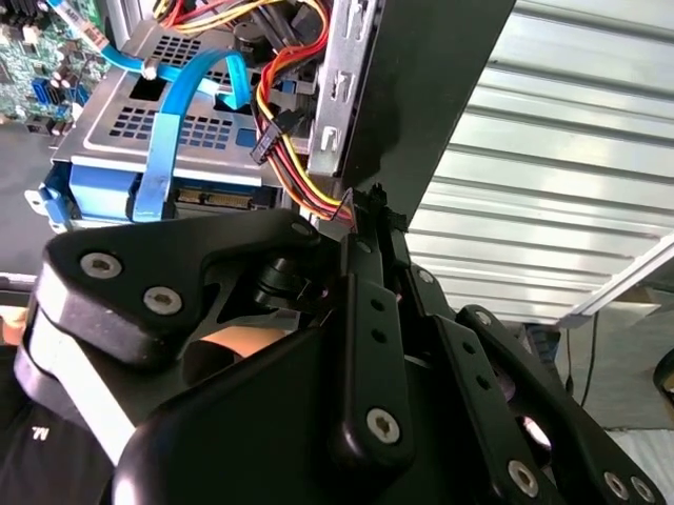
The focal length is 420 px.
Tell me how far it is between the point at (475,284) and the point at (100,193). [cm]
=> Approximately 47.7 centimeters.
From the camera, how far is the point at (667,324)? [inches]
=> I'd estimate 90.3 inches.
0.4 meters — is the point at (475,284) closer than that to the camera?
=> No.
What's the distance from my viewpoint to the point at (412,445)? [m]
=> 0.065 meters.
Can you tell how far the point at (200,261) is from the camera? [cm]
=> About 8.4 centimeters.
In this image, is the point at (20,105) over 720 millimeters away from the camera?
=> No.
